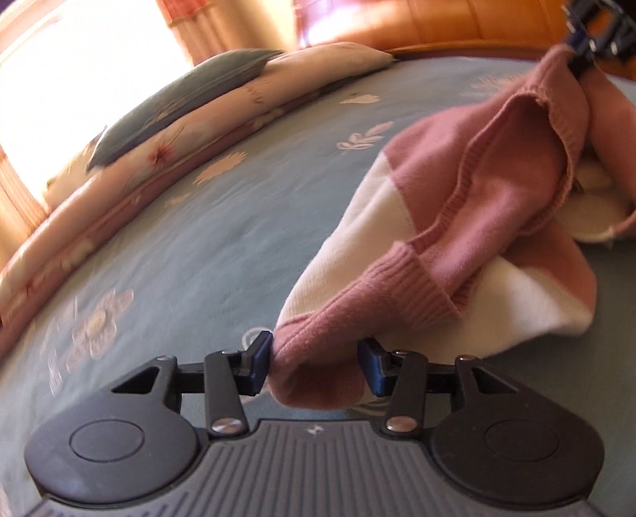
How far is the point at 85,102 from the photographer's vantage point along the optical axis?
1.521m

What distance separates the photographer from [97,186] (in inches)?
25.94

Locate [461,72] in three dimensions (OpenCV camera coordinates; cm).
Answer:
(40.8, -54.7, 61.6)

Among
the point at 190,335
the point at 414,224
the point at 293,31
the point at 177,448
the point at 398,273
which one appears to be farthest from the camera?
the point at 293,31

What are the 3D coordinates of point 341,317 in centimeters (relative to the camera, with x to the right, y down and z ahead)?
(1.2, 2.2, 13.5)

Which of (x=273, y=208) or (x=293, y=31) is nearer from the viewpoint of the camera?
(x=273, y=208)

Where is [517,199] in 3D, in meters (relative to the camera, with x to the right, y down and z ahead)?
(0.121, -0.042, 0.144)

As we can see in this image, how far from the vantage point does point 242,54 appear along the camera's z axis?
2.511ft

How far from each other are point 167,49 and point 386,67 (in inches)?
72.06

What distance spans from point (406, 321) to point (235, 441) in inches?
4.15

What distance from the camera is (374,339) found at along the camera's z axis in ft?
0.448

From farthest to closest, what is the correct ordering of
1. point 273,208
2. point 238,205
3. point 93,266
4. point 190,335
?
point 93,266
point 238,205
point 273,208
point 190,335

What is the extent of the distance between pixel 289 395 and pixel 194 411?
0.104m

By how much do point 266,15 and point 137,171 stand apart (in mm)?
1844

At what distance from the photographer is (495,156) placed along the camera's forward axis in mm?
156

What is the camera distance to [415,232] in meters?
0.177

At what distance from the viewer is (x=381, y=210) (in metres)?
0.188

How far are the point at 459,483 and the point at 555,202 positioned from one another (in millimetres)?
184

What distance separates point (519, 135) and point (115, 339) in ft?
1.563

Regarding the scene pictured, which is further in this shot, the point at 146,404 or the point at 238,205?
the point at 238,205

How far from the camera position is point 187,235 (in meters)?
0.452

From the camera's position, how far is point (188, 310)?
303 millimetres

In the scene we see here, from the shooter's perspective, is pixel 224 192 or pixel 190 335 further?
pixel 224 192
